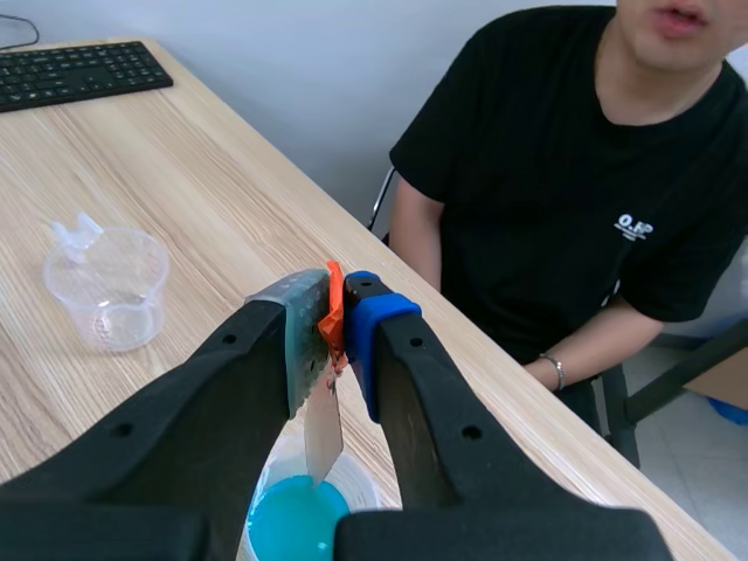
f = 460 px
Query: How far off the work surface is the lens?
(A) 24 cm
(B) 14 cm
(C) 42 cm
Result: (C)
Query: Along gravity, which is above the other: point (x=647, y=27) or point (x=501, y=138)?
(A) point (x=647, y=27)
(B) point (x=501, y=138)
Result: (A)
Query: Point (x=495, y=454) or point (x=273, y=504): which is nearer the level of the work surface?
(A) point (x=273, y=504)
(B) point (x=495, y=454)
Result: (A)
